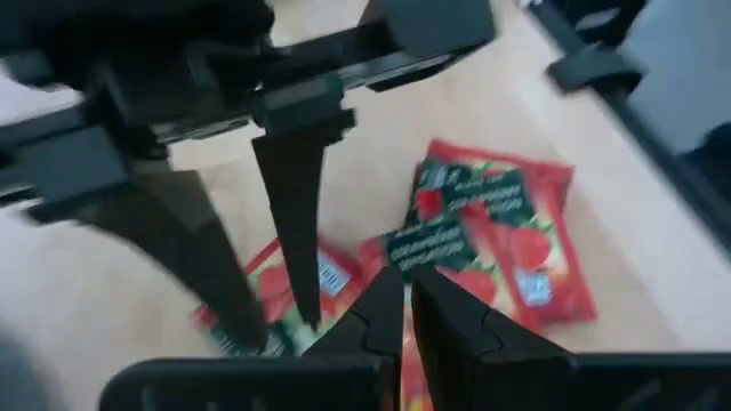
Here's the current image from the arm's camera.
Give the sideways, vertical and forward/back distances from the fingertips to the red sachet at column 488, row 161. (Unit: cm)
Answer:
right 4.9cm, up 1.5cm, forward 8.6cm
